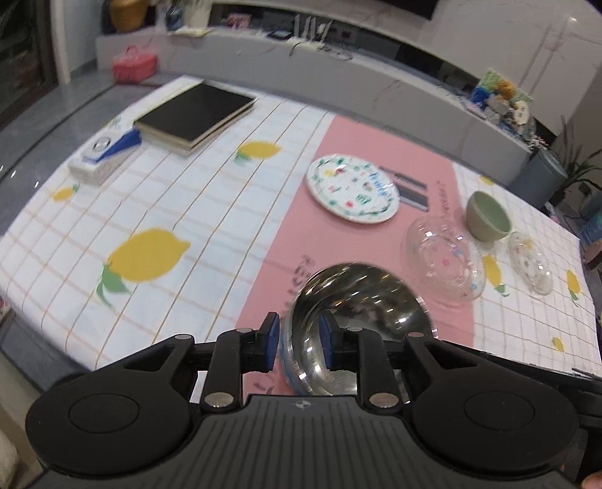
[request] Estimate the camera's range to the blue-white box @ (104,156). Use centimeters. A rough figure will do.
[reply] 32 centimetres
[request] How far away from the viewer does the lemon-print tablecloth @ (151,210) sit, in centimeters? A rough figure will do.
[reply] 32 centimetres
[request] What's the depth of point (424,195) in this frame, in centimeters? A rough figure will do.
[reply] 45 centimetres
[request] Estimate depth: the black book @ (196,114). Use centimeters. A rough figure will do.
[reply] 42 centimetres
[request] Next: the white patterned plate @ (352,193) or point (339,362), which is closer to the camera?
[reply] Point (339,362)
